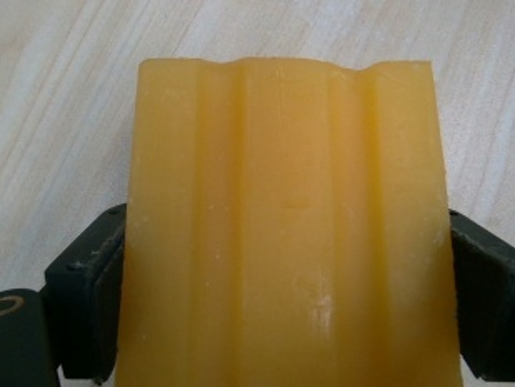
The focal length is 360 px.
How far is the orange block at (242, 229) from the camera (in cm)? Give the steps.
Actual size ≈ 6.5 cm
Edges: (127, 229), (449, 229)
Size in the image = 449 − 127 = 322 px
Distance = focal length × actual size / size in the image = 360 × 6.5 / 322 = 7.3 cm
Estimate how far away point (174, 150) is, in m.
0.075
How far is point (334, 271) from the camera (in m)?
0.070
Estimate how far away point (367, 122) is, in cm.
7.6
